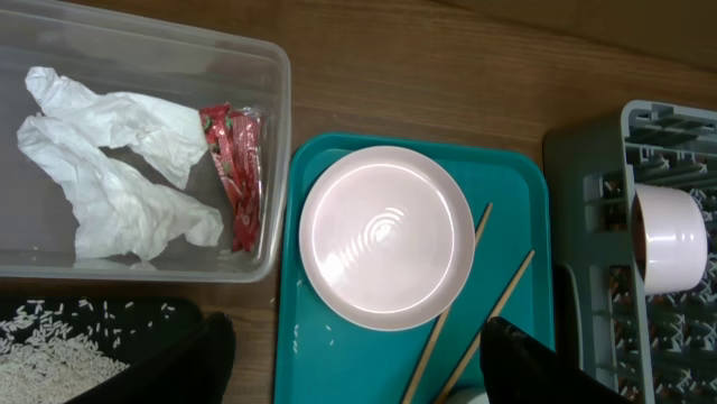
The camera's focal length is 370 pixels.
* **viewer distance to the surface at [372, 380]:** 36.3 centimetres.
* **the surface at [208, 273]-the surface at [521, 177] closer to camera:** The surface at [208, 273].
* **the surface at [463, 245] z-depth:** 39.4 centimetres.
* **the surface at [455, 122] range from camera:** 43.3 centimetres.
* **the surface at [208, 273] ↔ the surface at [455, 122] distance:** 31.7 centimetres.
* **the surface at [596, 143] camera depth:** 38.9 centimetres.
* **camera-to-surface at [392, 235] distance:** 38.8 centimetres.
